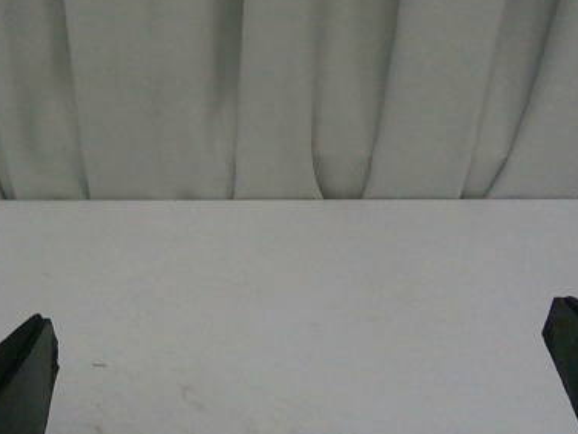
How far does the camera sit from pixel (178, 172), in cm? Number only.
58.8
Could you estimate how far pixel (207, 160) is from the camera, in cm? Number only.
58.0
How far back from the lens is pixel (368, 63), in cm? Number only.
52.3
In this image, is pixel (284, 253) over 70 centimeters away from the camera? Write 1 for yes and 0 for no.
0
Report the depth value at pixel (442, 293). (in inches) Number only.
20.5
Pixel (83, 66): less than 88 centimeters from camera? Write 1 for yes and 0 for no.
1
